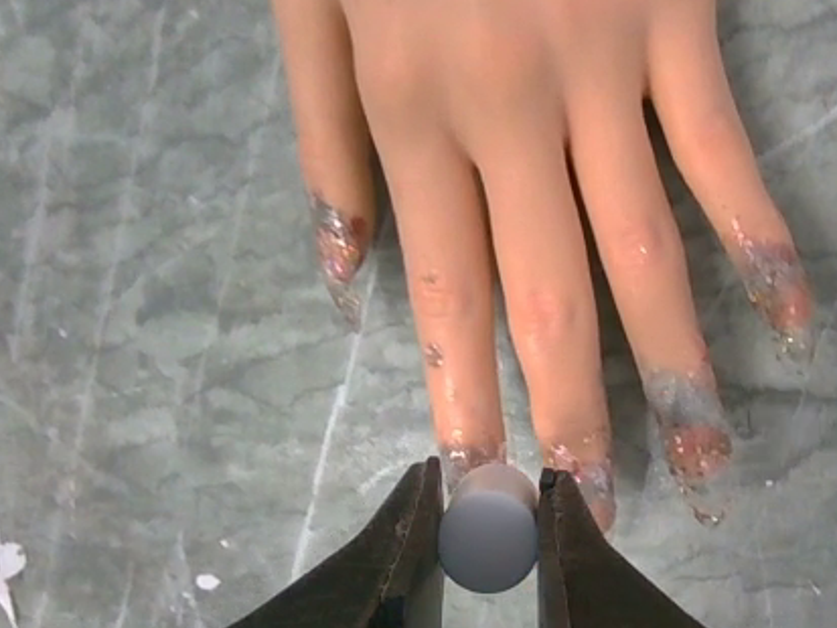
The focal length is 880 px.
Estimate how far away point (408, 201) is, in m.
0.173
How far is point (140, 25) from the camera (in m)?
0.216
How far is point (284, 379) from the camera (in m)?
0.226
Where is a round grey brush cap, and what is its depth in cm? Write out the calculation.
Pixel: (489, 537)
Endpoints: (488, 464), (488, 592)
Apparent size = 592 − 464 = 128 px
True size ≈ 2.0 cm
Distance from the camera = focal length × true size / apparent size = 880 × 2.0 / 128 = 13.8 cm
